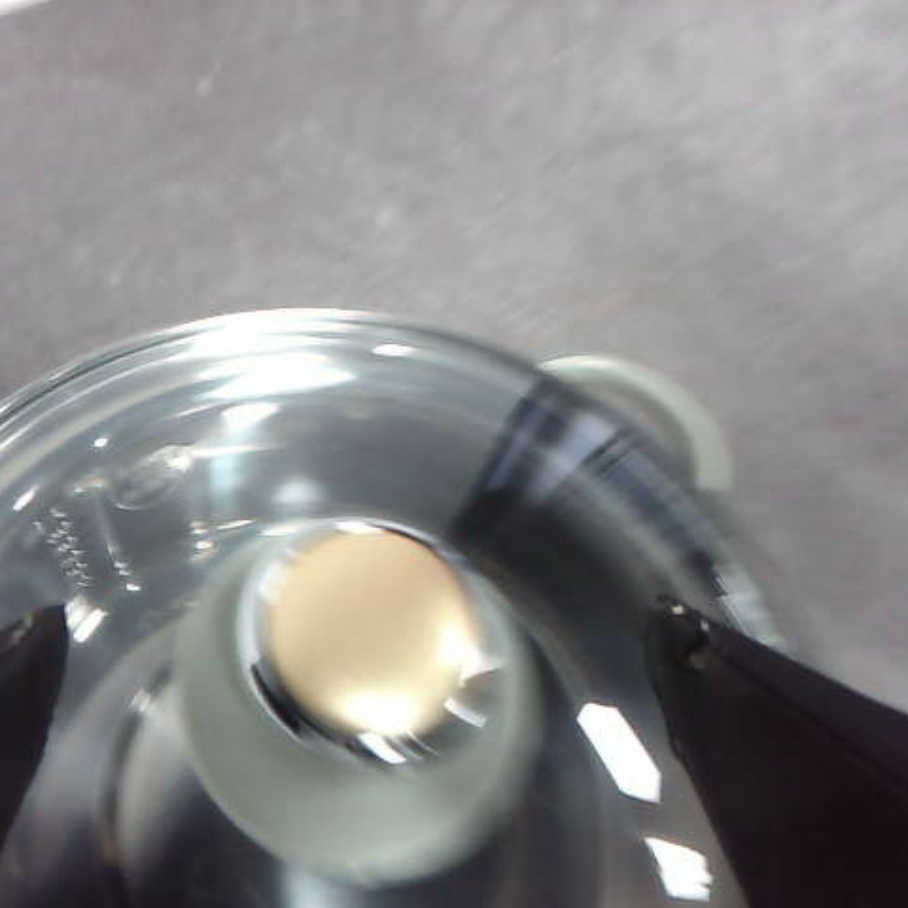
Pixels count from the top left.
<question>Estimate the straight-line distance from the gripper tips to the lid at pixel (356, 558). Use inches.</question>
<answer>1.4 inches.</answer>
